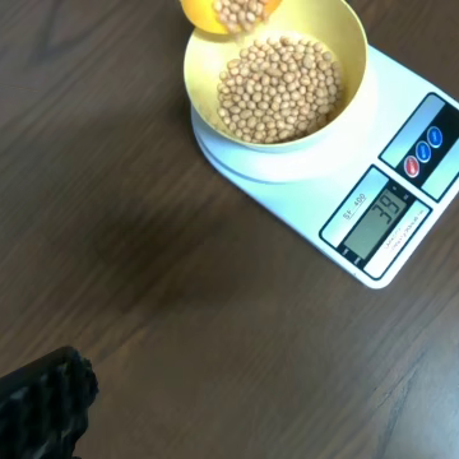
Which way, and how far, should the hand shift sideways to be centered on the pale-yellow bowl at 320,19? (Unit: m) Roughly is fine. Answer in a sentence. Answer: The off-center distance of the pale-yellow bowl at 320,19 from the gripper centerline is 0.02 meters right.
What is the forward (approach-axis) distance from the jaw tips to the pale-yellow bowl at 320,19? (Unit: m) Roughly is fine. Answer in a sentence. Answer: To be level with the pale-yellow bowl at 320,19, the gripper must still advance 0.25 meters.
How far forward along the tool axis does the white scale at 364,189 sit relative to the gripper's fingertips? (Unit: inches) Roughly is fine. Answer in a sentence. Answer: Only counting the approach direction, the white scale at 364,189 is forward of the fingertip plane by 8 inches.
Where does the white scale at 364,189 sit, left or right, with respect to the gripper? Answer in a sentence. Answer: The side of the gripper that the white scale at 364,189 is on is the right.
